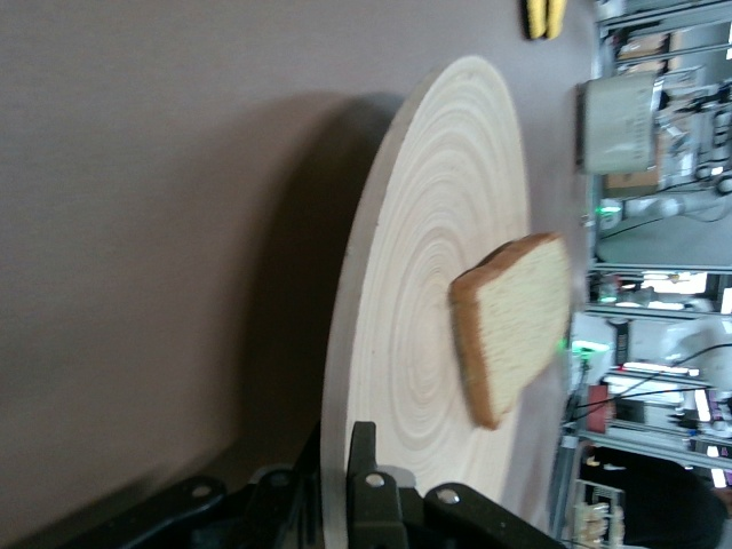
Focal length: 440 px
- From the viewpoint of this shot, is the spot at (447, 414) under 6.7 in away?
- No.
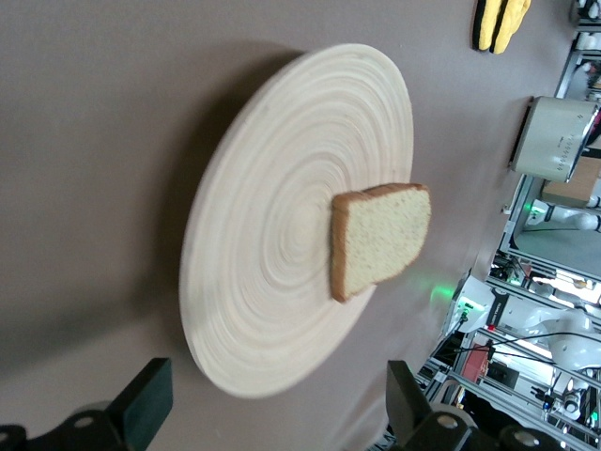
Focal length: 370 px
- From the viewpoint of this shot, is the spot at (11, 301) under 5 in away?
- No.
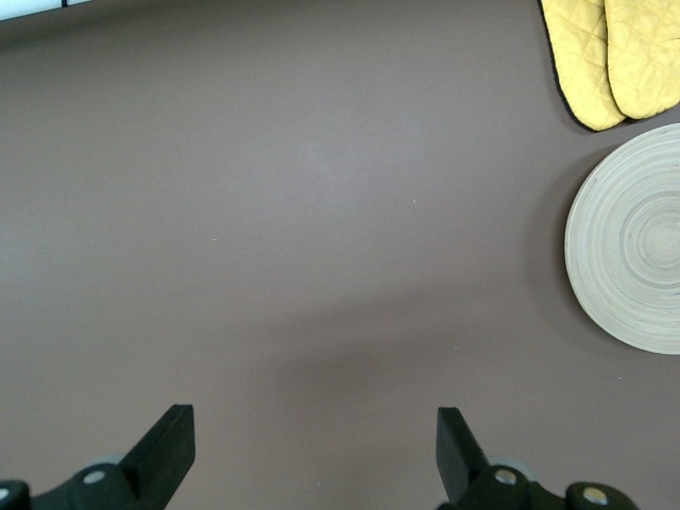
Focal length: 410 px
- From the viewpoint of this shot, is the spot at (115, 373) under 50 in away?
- Yes.
